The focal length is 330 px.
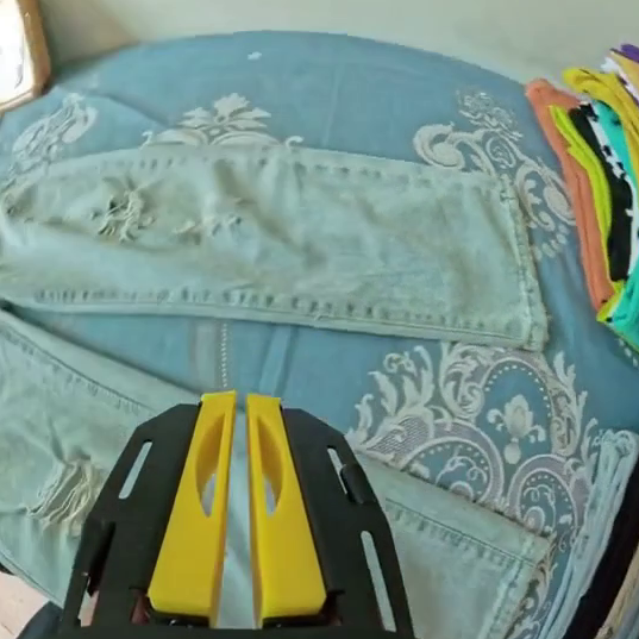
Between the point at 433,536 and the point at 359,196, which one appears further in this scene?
the point at 359,196

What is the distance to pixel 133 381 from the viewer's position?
264mm

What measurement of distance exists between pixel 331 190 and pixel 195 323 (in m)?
0.20

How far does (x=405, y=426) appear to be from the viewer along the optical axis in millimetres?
263

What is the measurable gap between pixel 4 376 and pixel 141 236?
22.7 cm

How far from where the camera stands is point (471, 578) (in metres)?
0.21

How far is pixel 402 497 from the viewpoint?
23.8cm

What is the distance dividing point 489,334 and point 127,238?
38.0 centimetres

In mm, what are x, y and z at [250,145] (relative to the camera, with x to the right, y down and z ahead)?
(-74, -221, 396)

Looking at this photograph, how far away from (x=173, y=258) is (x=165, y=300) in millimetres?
45

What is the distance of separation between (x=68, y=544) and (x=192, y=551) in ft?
0.92

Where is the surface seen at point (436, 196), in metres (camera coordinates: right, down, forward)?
(0.132, -0.139, 0.366)

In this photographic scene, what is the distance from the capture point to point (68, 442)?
231 millimetres

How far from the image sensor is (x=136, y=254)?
0.32 m

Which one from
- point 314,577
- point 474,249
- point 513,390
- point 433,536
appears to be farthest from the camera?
point 474,249

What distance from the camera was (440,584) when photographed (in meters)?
0.21

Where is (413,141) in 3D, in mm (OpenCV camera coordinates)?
(126, -228, 406)

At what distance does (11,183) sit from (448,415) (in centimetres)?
73.9

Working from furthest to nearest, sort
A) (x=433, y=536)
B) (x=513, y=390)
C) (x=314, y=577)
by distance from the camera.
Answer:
1. (x=513, y=390)
2. (x=433, y=536)
3. (x=314, y=577)

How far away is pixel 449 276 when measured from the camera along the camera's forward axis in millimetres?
321

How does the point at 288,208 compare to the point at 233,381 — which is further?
the point at 288,208

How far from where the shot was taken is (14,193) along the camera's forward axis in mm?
363
